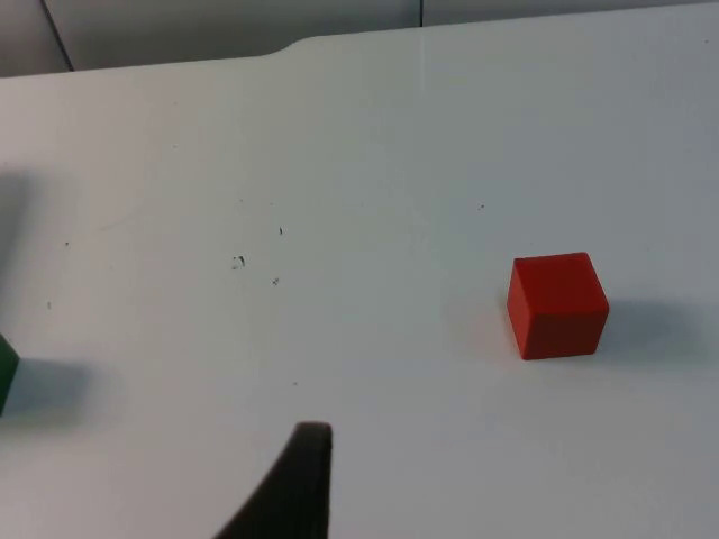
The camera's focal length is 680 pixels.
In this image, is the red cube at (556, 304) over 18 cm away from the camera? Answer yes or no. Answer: yes
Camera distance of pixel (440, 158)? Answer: 61.2 cm
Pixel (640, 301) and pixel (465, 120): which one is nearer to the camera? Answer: pixel (640, 301)
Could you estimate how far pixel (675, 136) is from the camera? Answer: 61.2 cm
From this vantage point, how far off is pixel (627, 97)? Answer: 65.3 cm
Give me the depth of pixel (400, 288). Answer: 51.6 cm
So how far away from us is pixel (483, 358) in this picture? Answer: 47.0 cm
